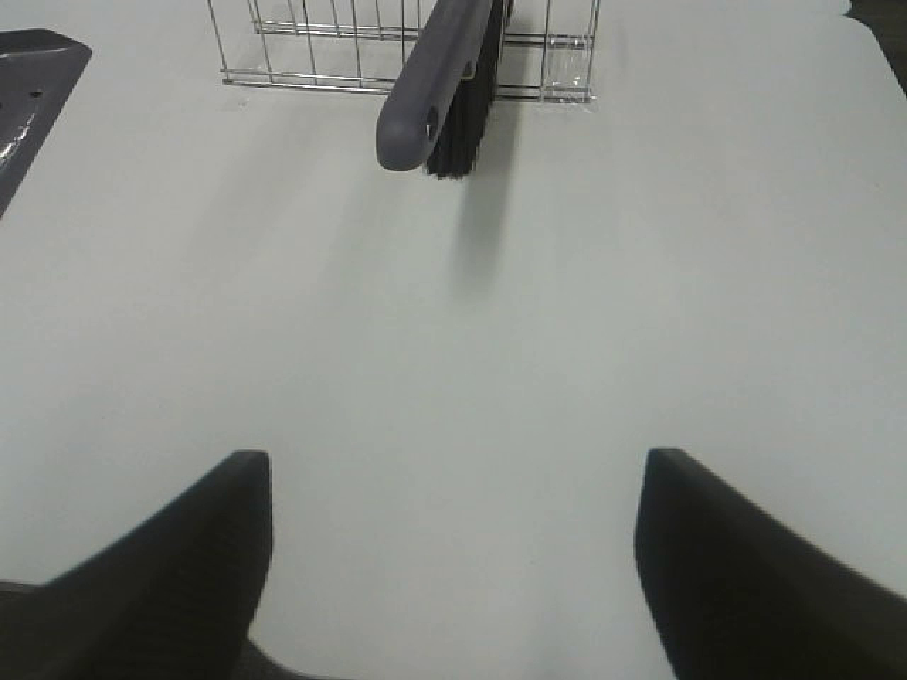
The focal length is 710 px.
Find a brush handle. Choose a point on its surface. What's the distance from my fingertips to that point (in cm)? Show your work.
Where the fingertips would meet: at (454, 499), depth ≈ 12.0 cm
Brush handle: at (445, 53), depth ≈ 38.8 cm
Forward = object depth - fingertip depth = 38.8 - 12.0 = 26.8 cm
Right of the fingertips ≈ -0.5 cm
Down from the fingertips ≈ -17.4 cm
Straight-line distance = √(forward² + right² + down²) = √(26.8² + (-0.5)² + (-17.4)²) = 32.0 cm
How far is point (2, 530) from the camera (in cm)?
35.1
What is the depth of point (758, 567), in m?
0.081
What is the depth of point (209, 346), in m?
0.419
